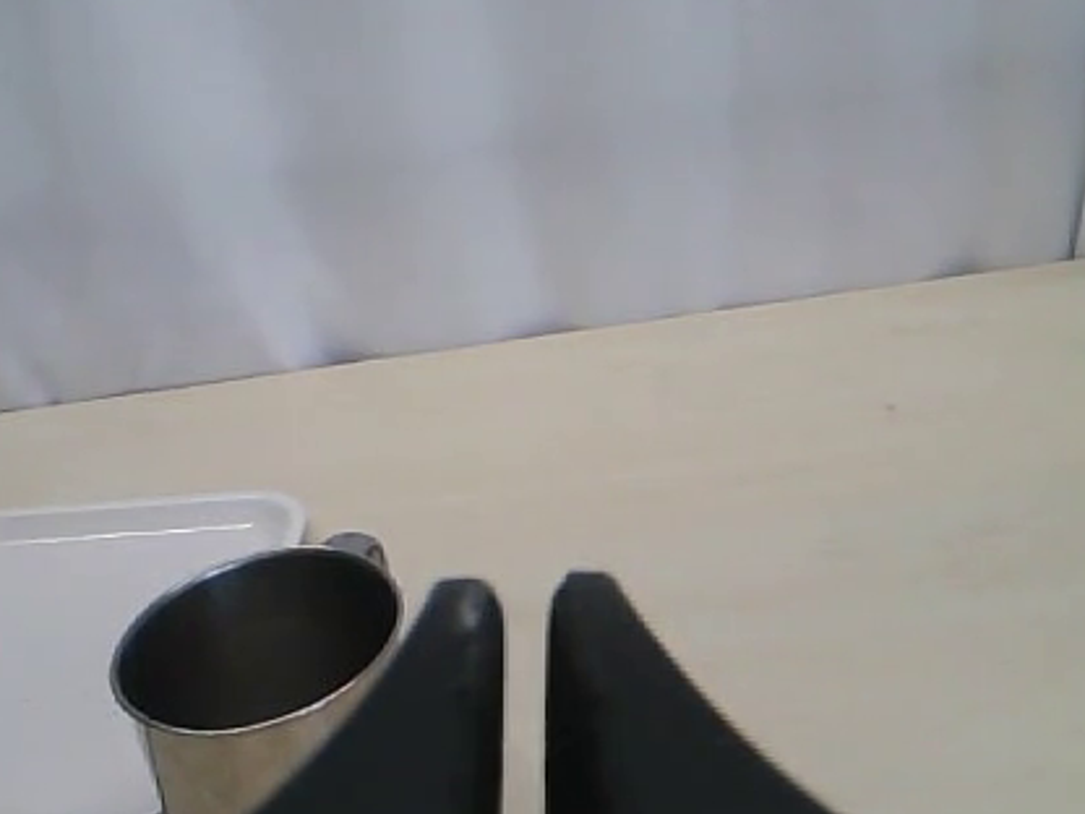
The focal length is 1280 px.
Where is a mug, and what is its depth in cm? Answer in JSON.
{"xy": [241, 669], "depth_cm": 40.8}
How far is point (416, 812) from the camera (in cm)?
7.5
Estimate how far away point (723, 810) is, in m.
0.076
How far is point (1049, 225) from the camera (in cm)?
71.5
